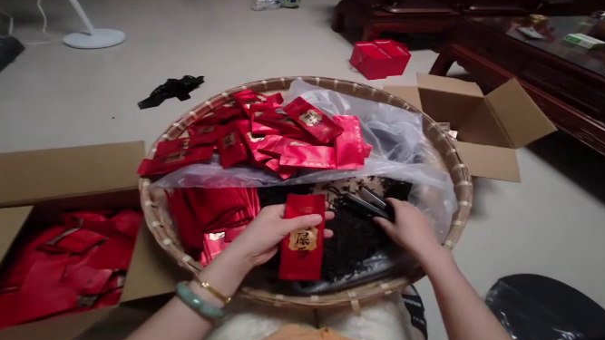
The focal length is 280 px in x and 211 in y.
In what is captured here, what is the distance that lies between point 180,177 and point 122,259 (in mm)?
376

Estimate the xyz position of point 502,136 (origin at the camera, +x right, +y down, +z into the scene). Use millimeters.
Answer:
(727, -158, 970)

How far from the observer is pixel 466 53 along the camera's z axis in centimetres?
123.8

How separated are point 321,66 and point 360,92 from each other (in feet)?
3.440

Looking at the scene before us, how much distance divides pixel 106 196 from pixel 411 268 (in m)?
0.792

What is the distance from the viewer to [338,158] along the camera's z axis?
1.786ft

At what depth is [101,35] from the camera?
1.761 meters

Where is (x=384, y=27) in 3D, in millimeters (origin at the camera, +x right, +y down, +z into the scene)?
(559, -1267, 1636)

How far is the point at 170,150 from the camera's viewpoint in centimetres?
63.2

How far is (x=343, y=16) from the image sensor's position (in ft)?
6.126

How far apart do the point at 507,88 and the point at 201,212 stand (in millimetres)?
1162

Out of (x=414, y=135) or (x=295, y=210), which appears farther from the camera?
(x=414, y=135)

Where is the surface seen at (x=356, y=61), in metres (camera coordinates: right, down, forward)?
(0.344, -0.896, 1.606)

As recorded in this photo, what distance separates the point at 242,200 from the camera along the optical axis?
0.576 m

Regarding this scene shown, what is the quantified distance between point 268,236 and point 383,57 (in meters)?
1.565

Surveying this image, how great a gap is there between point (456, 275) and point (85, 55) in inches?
99.80

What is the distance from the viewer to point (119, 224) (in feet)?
2.734

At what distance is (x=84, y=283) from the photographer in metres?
0.729

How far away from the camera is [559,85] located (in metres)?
1.082
